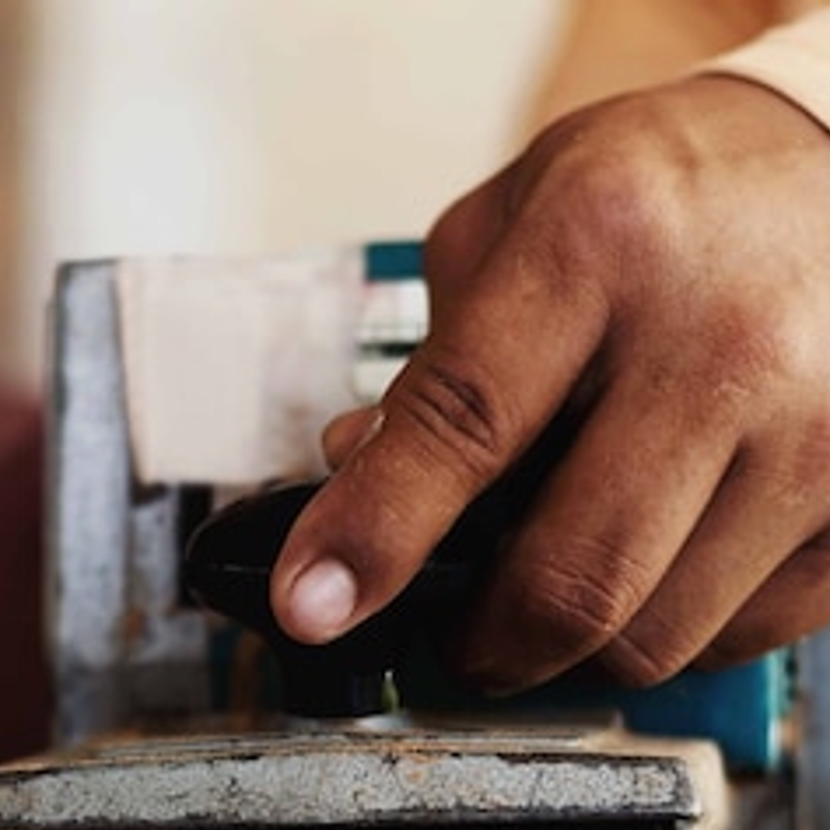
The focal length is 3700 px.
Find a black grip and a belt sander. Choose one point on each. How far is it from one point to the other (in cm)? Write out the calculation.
Black grip: at (355, 653), depth ≈ 66.0 cm
Belt sander: at (393, 814), depth ≈ 61.3 cm
Offset in the image plane ≈ 2.8 cm
Depth offset = 66.0 - 61.3 = 4.7 cm
Distance = sqrt(offset in the image plane^2 + depth offset^2) = sqrt(2.8^2 + 4.7^2) = 5.5 cm
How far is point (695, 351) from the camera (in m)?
0.643
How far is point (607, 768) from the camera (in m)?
0.613
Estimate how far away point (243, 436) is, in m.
0.743
